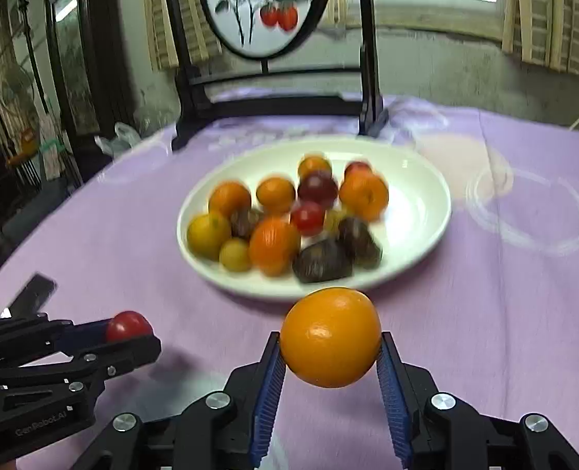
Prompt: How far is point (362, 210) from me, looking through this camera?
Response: 0.273 m

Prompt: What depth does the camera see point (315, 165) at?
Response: 0.332 m

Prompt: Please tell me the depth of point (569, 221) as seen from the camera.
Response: 0.233 m

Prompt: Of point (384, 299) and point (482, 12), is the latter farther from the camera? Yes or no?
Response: Yes

